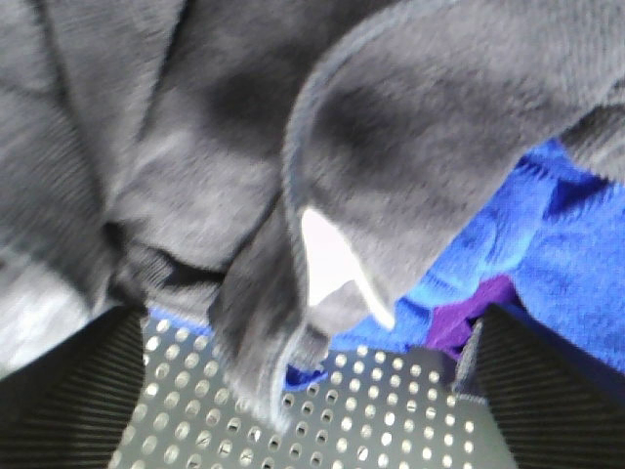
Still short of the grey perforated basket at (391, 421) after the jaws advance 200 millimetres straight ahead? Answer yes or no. No
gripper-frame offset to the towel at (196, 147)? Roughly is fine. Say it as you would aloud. Left by thirty-five millimetres, up by thirty-eight millimetres, forward by forty-eight millimetres
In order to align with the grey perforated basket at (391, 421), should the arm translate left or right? Right
